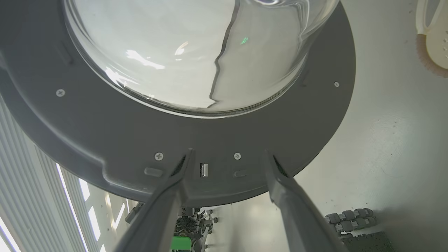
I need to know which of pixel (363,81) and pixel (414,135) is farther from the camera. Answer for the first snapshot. Pixel (363,81)
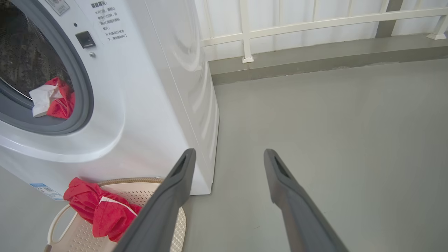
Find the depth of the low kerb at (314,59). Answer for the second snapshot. 39.0 inches
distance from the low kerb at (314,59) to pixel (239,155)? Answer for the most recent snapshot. 31.0 inches
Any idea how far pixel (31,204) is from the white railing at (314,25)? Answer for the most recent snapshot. 65.3 inches
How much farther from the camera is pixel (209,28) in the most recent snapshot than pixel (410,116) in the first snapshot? 25.7 inches
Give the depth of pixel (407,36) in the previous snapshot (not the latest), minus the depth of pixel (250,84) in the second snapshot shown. -25.9 inches
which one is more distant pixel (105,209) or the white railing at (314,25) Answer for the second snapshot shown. The white railing at (314,25)
